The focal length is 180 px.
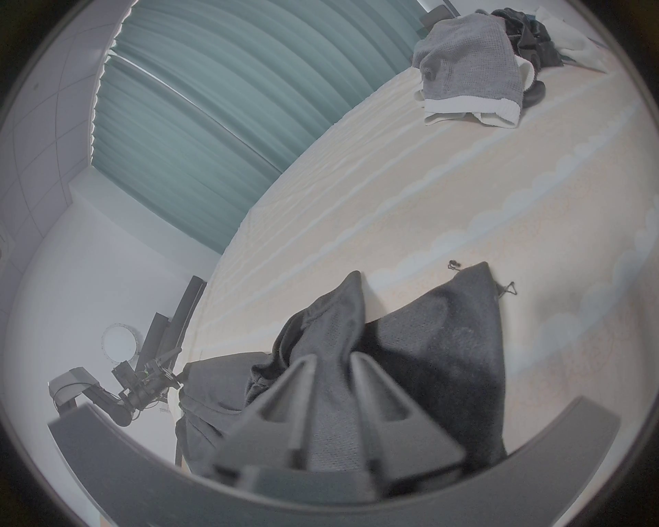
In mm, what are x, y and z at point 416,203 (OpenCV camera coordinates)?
(78, -53, 143)

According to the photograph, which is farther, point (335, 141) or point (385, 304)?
point (335, 141)

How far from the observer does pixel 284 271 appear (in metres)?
0.262

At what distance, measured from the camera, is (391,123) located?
28.3 centimetres

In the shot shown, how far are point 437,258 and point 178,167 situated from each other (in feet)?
7.159

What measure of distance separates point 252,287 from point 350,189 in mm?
254

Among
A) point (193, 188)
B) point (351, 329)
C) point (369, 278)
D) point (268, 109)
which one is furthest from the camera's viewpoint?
point (193, 188)

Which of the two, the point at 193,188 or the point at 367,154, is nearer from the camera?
the point at 367,154

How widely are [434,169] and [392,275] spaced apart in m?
0.118

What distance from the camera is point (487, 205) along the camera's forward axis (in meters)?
0.094

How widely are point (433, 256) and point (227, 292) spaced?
1.746 ft

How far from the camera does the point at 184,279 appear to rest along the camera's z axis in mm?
1886

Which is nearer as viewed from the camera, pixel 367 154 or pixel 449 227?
pixel 449 227

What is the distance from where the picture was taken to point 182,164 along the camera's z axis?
1.280 m

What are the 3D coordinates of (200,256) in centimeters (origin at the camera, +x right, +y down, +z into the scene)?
(-174.7, -9.1, 208.1)

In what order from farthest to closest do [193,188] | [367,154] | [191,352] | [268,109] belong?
[193,188] → [268,109] → [191,352] → [367,154]

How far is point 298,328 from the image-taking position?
144 millimetres

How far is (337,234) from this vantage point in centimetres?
21.0

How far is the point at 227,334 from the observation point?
31.1cm

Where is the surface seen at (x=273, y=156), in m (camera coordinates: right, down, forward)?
(-0.469, -0.898, 1.315)

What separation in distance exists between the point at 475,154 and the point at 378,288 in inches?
5.99

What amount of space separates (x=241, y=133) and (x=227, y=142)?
0.160 meters

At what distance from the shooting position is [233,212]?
175.7 cm
